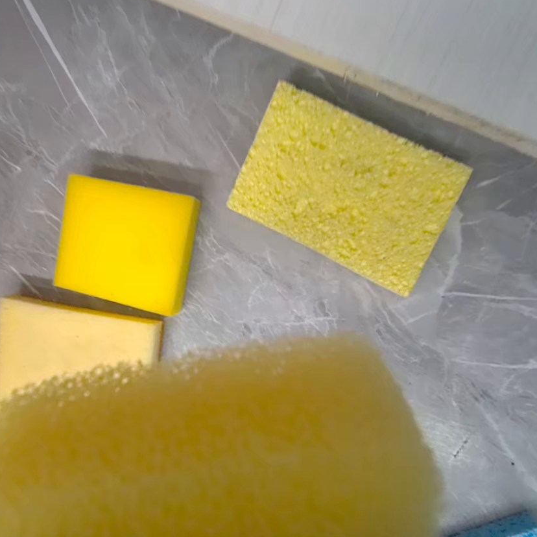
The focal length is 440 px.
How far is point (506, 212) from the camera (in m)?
0.261
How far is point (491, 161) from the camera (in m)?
0.261
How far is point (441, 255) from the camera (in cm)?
26.9
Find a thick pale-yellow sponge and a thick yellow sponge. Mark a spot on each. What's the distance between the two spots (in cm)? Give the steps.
Thick pale-yellow sponge: pixel (55, 340), depth ≈ 30.3 cm
Thick yellow sponge: pixel (349, 189), depth ≈ 26.3 cm
Offset in the image plane ≈ 21.2 cm
Depth offset = 30.3 - 26.3 = 4.0 cm
Straight-line distance = √(offset in the image plane² + depth offset²) = √(21.2² + 4.0²) = 21.6 cm
